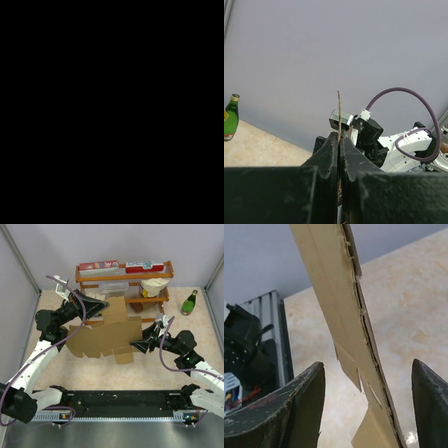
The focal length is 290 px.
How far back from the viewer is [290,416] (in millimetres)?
87

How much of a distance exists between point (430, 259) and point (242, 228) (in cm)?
45.0

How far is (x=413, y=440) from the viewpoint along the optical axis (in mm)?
390

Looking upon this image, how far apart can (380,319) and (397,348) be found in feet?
0.304

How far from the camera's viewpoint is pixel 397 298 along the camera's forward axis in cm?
61.2

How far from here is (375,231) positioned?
76.8cm

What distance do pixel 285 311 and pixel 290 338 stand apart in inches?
5.15

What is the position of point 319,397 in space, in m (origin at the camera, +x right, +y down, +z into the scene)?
(-0.007, 0.027, 0.130)

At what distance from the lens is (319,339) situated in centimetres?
61.2

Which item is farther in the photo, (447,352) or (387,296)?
(387,296)

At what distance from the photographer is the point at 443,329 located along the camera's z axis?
503 millimetres

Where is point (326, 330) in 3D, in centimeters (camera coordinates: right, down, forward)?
(-1.9, -1.3, 62.7)

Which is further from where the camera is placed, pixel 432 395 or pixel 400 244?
pixel 400 244

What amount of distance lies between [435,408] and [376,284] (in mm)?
605

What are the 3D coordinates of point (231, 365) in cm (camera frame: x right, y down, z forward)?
(-16.9, 4.9, 50.8)

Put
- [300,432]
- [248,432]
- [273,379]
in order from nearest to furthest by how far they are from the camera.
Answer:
[248,432] → [300,432] → [273,379]

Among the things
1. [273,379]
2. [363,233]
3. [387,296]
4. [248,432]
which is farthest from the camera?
[363,233]

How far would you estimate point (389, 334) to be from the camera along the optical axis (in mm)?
545

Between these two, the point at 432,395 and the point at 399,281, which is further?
the point at 399,281

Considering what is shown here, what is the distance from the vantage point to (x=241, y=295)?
2.683 feet

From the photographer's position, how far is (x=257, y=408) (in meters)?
0.092

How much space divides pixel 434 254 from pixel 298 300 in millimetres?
355

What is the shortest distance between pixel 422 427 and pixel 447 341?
0.400 m
